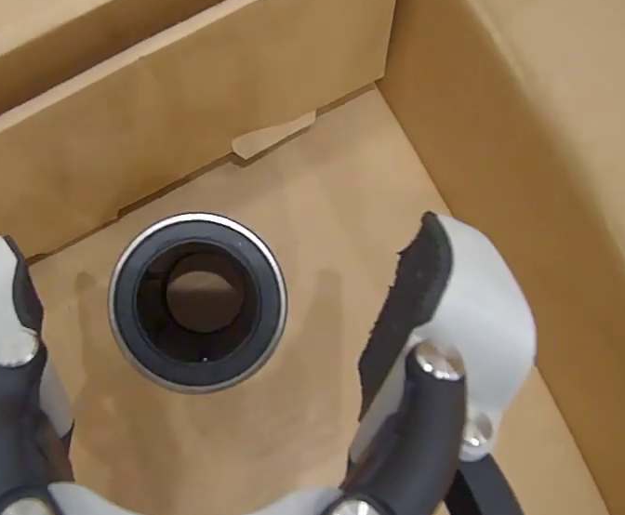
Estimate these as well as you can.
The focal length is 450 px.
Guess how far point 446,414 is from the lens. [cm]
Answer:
8.0 centimeters
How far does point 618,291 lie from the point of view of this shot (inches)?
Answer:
5.7 inches
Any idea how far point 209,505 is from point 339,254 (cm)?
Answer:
11.8 centimeters
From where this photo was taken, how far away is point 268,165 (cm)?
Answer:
19.1 centimeters
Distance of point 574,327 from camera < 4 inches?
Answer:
no
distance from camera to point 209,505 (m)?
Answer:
0.185 meters
